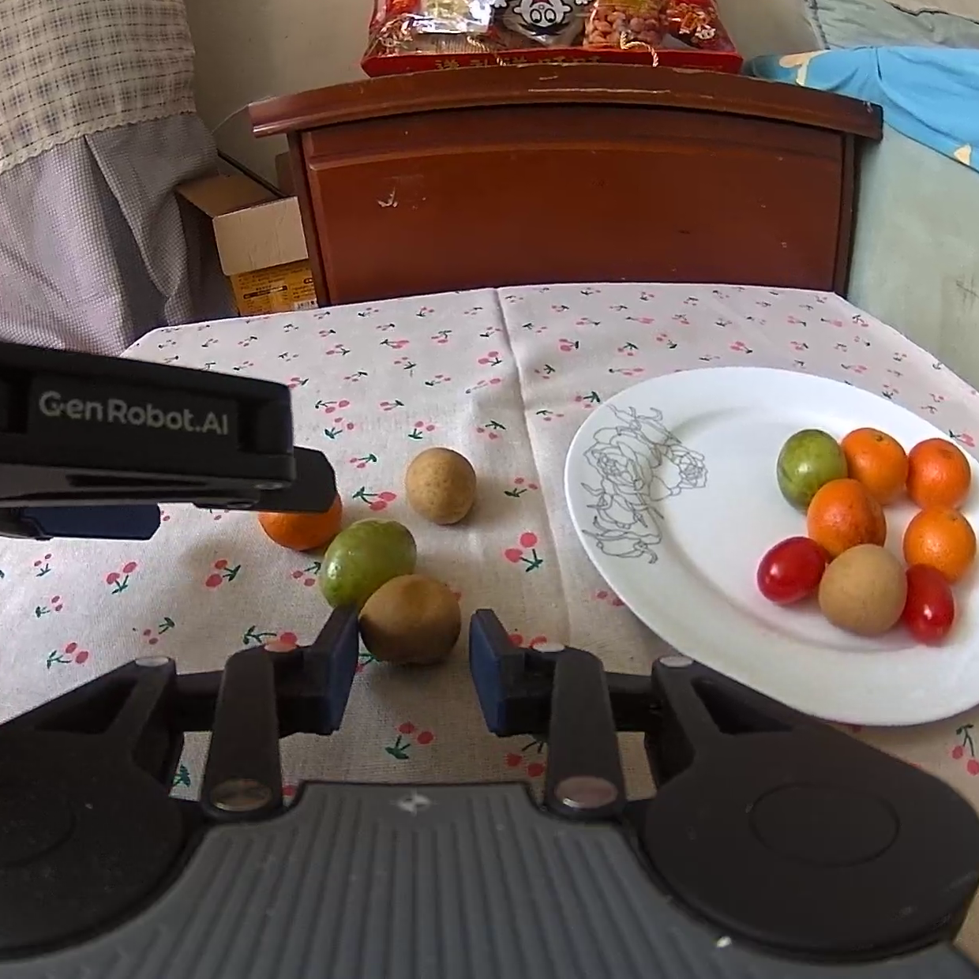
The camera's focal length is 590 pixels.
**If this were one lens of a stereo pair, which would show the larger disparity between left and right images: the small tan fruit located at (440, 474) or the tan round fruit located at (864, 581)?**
the tan round fruit

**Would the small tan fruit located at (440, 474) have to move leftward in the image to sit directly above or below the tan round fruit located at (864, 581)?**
no

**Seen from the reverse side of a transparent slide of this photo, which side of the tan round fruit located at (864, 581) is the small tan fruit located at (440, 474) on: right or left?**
right

